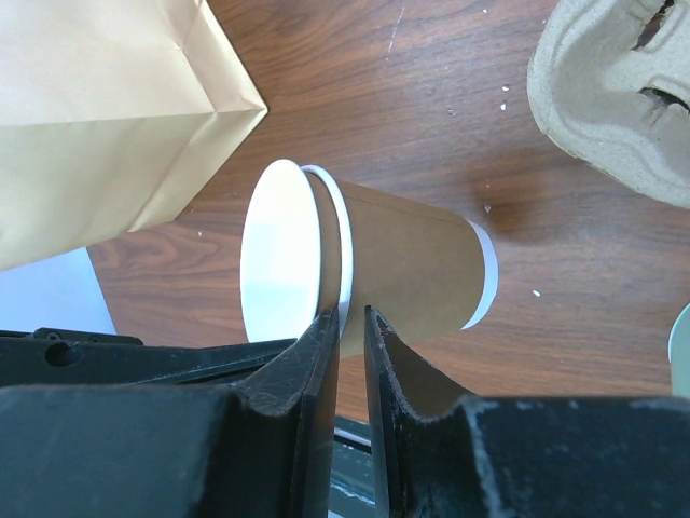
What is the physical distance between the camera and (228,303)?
0.489 m

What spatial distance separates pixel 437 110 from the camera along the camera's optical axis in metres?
0.277

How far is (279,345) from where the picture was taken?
15.8 cm

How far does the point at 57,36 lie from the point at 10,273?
50.1cm

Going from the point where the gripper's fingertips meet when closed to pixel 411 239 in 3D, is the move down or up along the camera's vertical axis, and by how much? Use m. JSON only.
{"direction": "up", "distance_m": 0.029}

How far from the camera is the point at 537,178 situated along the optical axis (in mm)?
256

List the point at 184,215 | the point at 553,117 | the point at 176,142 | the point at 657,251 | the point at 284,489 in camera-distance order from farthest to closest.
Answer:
the point at 184,215, the point at 176,142, the point at 657,251, the point at 553,117, the point at 284,489

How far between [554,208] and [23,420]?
10.73 inches

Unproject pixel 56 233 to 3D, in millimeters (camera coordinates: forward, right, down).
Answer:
(349, -247, -27)

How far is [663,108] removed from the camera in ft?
0.586

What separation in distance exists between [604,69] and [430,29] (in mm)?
115

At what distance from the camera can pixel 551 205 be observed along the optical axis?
0.844ft

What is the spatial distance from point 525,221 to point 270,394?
0.768ft

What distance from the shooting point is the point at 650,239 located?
23.4 centimetres

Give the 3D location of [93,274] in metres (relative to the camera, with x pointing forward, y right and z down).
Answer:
(0.687, -0.426, 0.015)

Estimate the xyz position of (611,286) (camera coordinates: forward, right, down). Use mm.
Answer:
(253, 156, 13)

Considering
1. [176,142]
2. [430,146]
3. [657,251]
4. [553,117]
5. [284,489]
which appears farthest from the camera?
[176,142]

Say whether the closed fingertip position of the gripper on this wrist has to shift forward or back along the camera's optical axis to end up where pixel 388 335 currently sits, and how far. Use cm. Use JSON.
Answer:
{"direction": "back", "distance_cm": 3.1}

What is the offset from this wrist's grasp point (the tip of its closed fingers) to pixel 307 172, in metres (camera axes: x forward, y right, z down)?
(0.014, -0.016, -0.054)

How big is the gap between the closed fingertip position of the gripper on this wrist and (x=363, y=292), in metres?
0.011

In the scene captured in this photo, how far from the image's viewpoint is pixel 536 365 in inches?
11.78

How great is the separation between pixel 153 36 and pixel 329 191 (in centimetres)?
24.0

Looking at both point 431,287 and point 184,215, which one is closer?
point 431,287

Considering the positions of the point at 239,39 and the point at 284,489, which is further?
the point at 239,39

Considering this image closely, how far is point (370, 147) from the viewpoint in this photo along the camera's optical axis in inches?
12.35

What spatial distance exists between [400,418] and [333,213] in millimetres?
93
